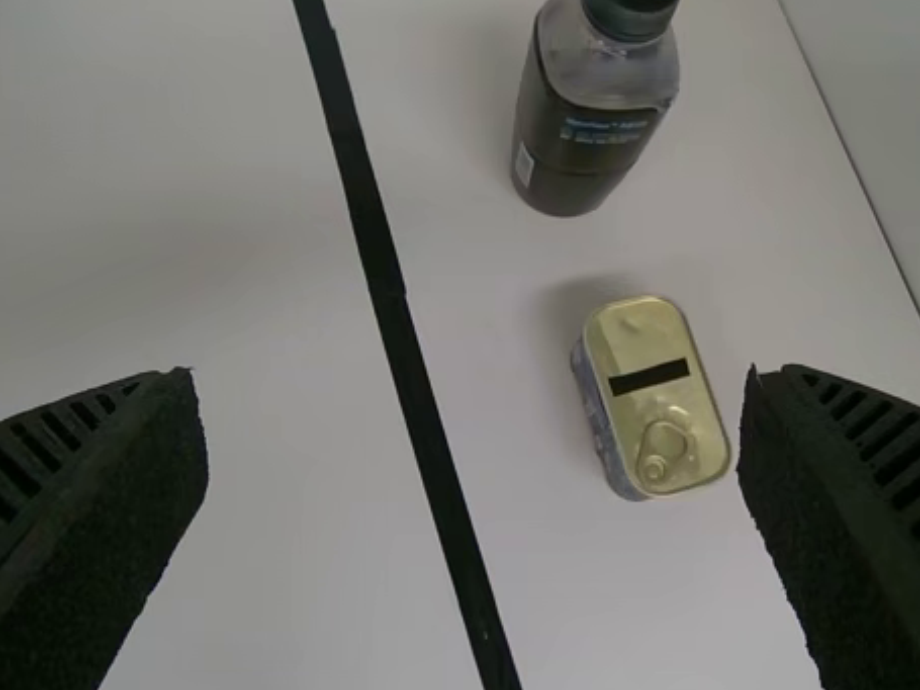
Give me a length estimate for the SPAM tin at (646, 401). -> The maximum extent of the SPAM tin at (646, 401) is roughly 0.099 m.
the SPAM tin at (646, 401), width -> For the SPAM tin at (646, 401), the width is 0.062 m.
From this vantage point, how far off is the SPAM tin at (646, 401)? -> The distance from the camera to the SPAM tin at (646, 401) comes out to 0.397 m.
The SPAM tin at (646, 401) from the bottle at (587, 108), distance? -> The vector from the SPAM tin at (646, 401) to the bottle at (587, 108) has a length of 0.144 m.
